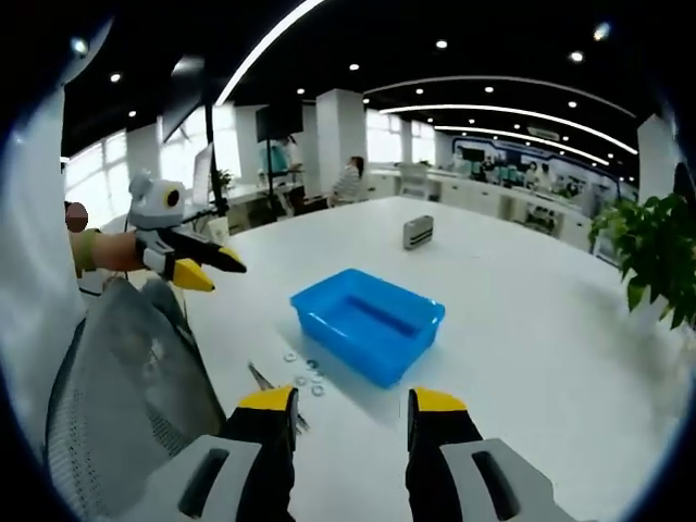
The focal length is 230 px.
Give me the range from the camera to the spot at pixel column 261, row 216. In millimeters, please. It's 2738 millimeters away.
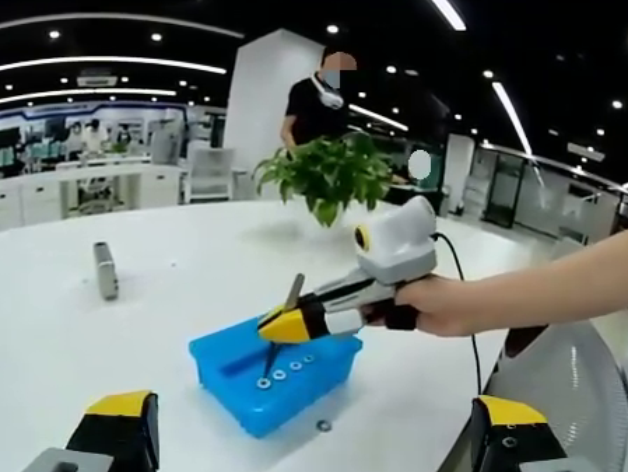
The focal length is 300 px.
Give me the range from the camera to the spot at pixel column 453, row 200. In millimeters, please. It's 5272 millimeters away.
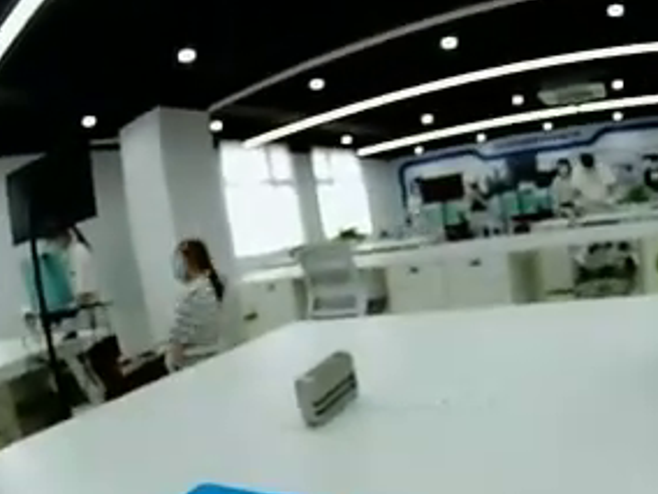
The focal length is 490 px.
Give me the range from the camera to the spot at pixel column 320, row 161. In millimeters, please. It's 5313 millimeters away.
